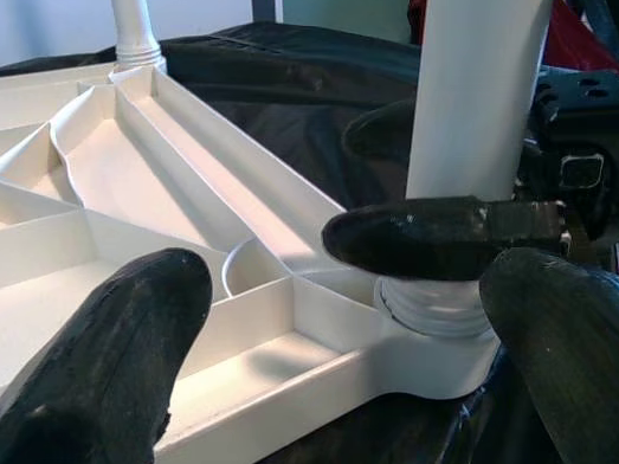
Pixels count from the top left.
**What distance is there between the point at x=343, y=252 and the point at x=213, y=174? (in cm) Answer in JSON.**
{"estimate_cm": 18.7}

**What distance is there between the point at x=502, y=232 and the point at x=7, y=173? (in cm) Answer in JSON.**
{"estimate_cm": 28.6}

**What distance is there between the point at x=405, y=249 and the point at x=585, y=83? (in cm) Answer in JSON.**
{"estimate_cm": 8.5}

